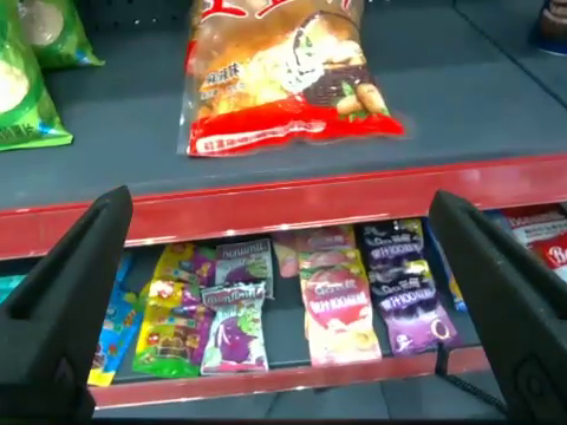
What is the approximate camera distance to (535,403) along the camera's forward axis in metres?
0.086

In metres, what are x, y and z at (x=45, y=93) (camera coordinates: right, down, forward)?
(-0.206, -0.102, 0.323)

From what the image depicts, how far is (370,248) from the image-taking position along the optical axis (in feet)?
2.352

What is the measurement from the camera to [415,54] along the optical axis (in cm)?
42.0

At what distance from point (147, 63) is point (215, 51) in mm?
144

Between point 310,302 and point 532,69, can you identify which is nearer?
point 532,69

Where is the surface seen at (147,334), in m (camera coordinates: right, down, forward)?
(-0.216, 0.193, 0.599)

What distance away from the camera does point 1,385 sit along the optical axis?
60 millimetres

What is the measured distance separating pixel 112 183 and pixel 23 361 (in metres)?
0.243

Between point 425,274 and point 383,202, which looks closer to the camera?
point 383,202

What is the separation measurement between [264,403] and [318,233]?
0.436m

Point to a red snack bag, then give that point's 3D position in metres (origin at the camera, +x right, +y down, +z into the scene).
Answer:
(286, 71), at (0.001, -0.105, 0.295)

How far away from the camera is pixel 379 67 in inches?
15.81

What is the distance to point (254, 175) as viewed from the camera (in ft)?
0.966

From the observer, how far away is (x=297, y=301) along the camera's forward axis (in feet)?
2.159

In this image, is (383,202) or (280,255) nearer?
(383,202)

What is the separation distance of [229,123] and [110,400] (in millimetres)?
508

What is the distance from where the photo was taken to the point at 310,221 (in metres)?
0.299
